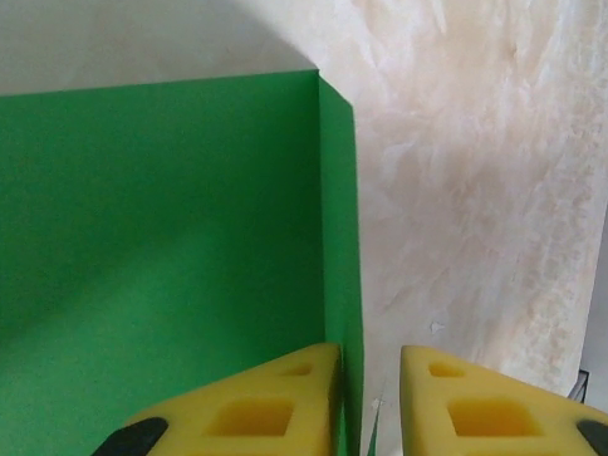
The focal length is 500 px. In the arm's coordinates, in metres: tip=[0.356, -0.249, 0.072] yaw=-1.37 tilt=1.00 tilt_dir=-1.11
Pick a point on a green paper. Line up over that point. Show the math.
Green paper: pixel (167, 246)
Going straight down, the gripper lands at: (192, 297)
Gap right in the picture ≈ -0.005 m
Gap up in the picture ≈ 0.014 m
Picture right, in the arm's axes = (cos(yaw), sin(yaw)) = (cos(-1.37), sin(-1.37)) = (0.199, -0.980)
Picture up, in the arm's axes = (-sin(yaw), cos(yaw)) = (0.980, 0.199)
Move = gap right * picture right + gap up * picture up = -0.005 * (0.199, -0.980) + 0.014 * (0.980, 0.199) = (0.013, 0.008) m
New position = tip + move = (0.356, -0.249) + (0.013, 0.008) = (0.369, -0.241) m
Distance to move = sqrt(0.013^2 + 0.008^2) = 0.015 m
Lined up before moving (within 0.02 m)? 0.015 < 0.02, so yes
